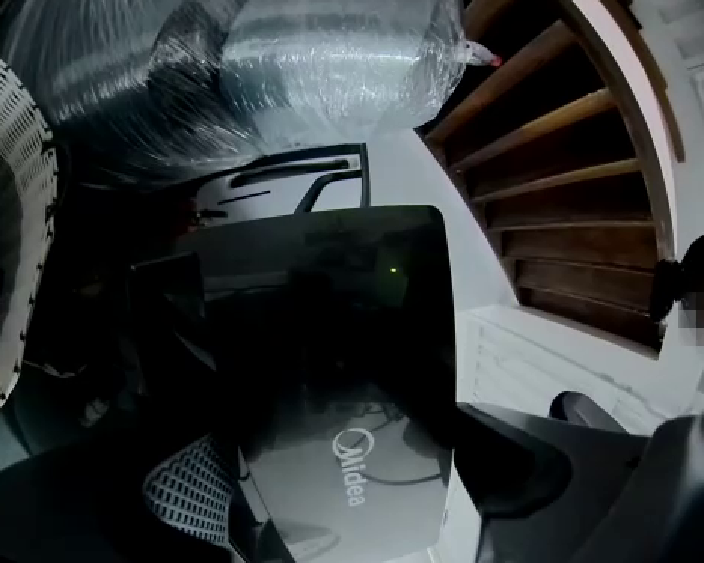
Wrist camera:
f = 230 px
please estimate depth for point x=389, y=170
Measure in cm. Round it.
153

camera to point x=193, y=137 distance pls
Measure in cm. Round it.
35

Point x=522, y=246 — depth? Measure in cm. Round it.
143

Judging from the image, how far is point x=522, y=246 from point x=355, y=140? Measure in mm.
1510

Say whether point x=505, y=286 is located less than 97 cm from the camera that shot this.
no

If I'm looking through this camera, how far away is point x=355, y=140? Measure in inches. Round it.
22

